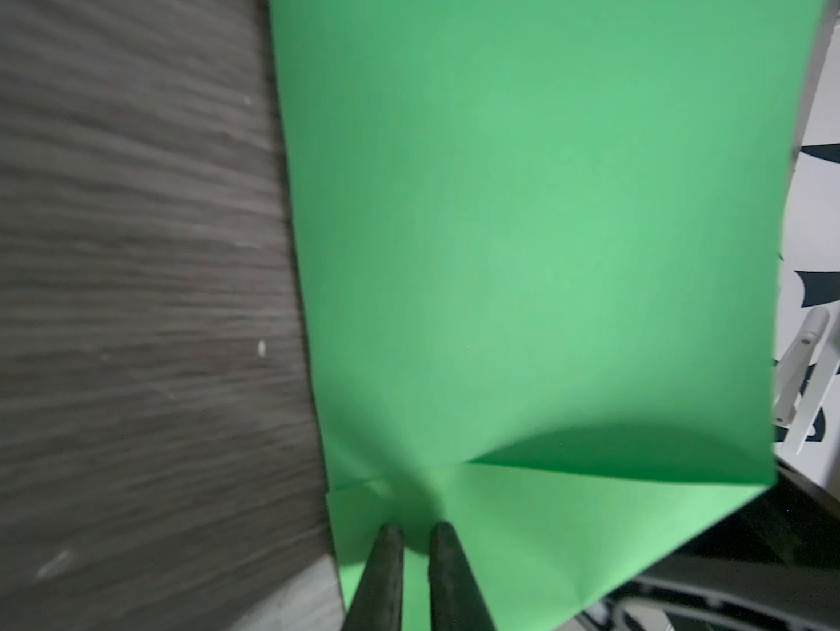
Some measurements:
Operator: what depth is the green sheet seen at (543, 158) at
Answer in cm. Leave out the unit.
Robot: 6.8
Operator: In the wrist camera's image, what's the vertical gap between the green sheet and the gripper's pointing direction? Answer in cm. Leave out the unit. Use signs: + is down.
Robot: -8.2
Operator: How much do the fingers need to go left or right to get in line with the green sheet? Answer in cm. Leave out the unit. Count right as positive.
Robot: +2.4
